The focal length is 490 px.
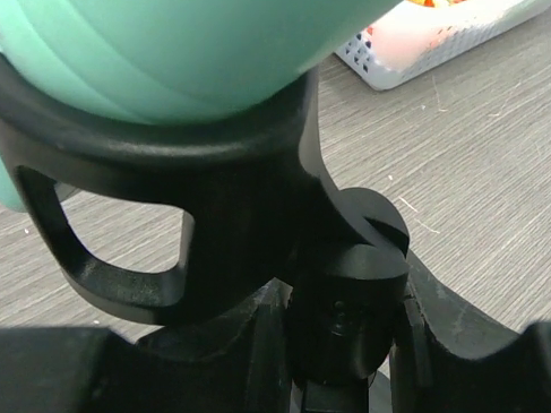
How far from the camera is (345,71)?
1.328 feet

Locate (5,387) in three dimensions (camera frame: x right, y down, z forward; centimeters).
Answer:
(-1.7, 1.2, 3.5)

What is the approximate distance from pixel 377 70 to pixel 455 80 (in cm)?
9.6

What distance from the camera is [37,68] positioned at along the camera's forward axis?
0.072m

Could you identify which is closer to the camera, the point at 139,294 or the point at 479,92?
the point at 139,294

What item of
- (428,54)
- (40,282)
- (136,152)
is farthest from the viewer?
(428,54)

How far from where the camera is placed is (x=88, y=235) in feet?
0.977

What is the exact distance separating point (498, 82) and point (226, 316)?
0.420 meters

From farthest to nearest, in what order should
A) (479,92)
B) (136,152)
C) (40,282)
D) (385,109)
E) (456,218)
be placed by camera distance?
(479,92)
(385,109)
(456,218)
(40,282)
(136,152)

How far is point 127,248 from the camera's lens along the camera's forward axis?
0.969 ft

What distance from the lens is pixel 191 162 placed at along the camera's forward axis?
0.233ft

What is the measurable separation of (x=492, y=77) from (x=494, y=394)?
1.463 ft

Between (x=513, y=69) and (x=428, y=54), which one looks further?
(x=513, y=69)

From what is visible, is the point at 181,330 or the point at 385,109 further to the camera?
the point at 385,109

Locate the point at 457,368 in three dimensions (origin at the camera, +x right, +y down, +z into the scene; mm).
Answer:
(23, 21, 59)

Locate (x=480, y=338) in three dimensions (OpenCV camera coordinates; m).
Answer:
(0.032, 0.021, 0.072)

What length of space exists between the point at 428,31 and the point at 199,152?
275 mm

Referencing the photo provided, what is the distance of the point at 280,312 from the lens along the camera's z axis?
11.3 centimetres

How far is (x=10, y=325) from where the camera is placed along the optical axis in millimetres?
272

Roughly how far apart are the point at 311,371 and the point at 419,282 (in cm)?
3.0

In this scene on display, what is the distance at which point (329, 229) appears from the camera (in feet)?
0.326

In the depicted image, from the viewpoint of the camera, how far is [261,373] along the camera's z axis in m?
0.093

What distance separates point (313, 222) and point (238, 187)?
0.026 metres
